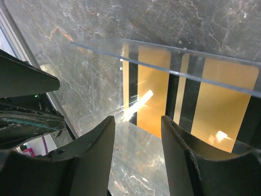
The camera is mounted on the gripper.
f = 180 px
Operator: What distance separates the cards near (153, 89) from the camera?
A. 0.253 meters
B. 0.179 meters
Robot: B. 0.179 meters
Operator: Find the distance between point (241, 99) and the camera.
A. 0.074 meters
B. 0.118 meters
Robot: B. 0.118 meters
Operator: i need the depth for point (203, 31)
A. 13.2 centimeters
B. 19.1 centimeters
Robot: A. 13.2 centimeters
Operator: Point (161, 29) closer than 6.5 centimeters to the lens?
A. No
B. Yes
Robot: A. No
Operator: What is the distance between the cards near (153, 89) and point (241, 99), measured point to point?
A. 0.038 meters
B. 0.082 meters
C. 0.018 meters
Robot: B. 0.082 meters
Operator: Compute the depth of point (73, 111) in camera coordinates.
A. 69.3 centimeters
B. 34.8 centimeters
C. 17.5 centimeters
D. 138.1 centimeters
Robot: B. 34.8 centimeters
